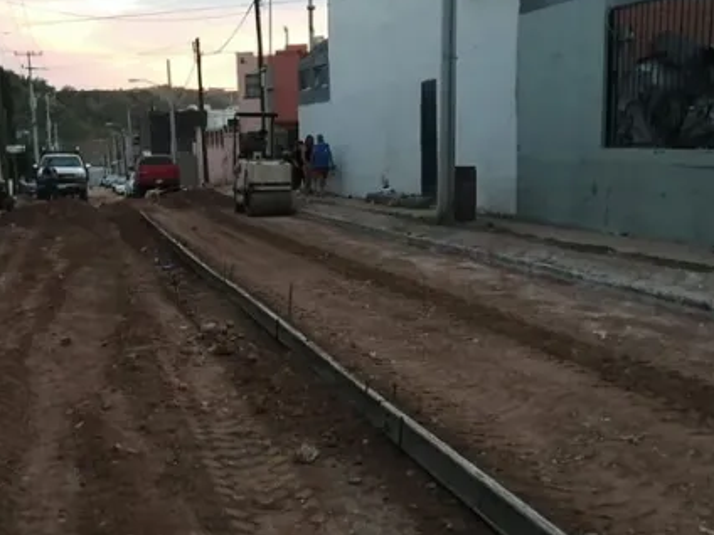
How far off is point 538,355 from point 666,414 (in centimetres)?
181

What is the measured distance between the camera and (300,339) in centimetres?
830

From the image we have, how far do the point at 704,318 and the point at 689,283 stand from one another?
5.28 ft

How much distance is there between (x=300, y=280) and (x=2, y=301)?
3.77 m

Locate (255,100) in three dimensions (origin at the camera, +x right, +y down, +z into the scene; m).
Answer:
(-6.51, -10.63, 62.50)

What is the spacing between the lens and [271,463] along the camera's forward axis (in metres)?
5.46

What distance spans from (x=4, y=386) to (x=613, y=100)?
42.5ft

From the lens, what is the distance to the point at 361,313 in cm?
1010

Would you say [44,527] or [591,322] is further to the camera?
[591,322]

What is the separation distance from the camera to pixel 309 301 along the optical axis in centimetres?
1086

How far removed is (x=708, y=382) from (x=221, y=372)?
11.6ft

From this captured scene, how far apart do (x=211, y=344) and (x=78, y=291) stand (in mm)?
4299

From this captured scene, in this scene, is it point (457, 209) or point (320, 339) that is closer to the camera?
point (320, 339)

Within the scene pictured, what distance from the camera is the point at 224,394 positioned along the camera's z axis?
22.7 feet

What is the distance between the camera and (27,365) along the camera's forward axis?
7.96 m

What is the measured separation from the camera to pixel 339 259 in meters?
14.9

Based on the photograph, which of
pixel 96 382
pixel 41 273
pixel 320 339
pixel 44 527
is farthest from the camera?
pixel 41 273

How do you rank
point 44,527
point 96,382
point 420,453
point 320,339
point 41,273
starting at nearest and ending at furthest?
point 44,527
point 420,453
point 96,382
point 320,339
point 41,273

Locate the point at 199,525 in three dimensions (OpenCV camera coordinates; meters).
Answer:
(-0.74, 1.22, 4.54)

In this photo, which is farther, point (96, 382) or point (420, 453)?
point (96, 382)

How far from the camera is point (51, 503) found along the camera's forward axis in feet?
15.7

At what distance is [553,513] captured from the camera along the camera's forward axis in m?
4.60

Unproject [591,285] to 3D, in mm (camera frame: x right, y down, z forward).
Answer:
(2743, 219, 11902)
